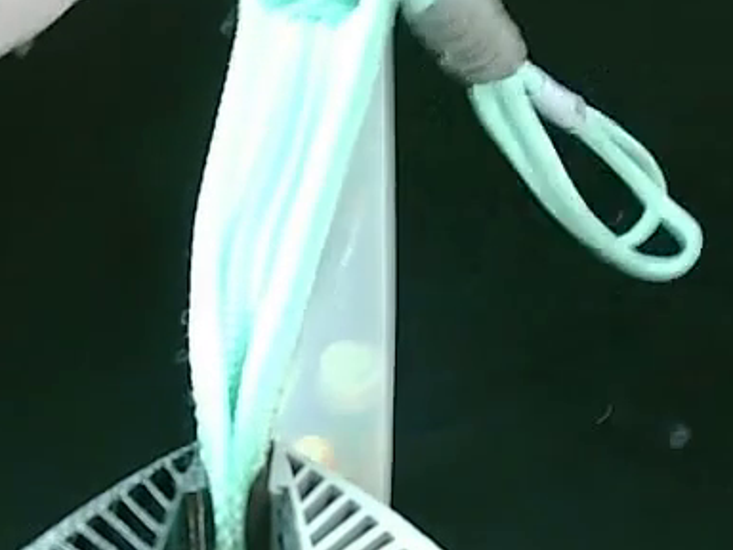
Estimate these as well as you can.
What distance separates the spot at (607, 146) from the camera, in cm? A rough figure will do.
~33 centimeters.

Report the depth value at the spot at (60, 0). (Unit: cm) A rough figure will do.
~49 centimeters.

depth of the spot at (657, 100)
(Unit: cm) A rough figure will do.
~33 centimeters.

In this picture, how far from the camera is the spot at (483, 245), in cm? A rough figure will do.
~34 centimeters.

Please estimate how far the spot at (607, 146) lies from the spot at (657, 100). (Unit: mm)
~24 millimeters.

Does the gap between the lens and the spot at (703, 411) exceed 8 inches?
Yes.

